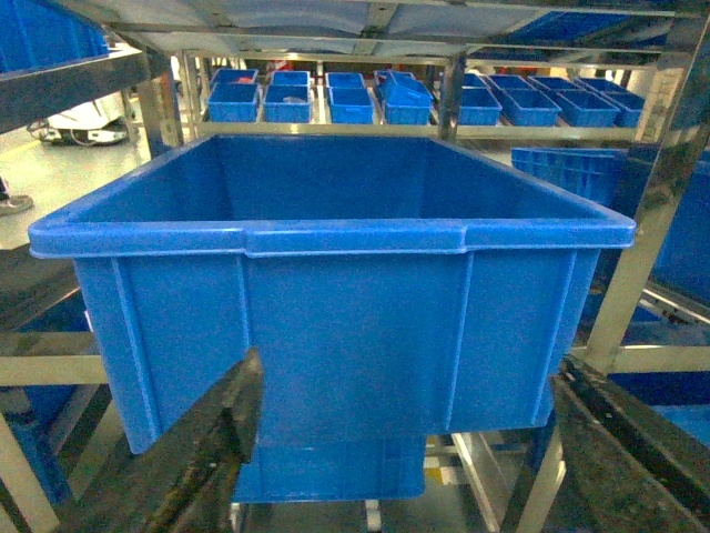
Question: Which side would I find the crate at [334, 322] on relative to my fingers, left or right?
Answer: left

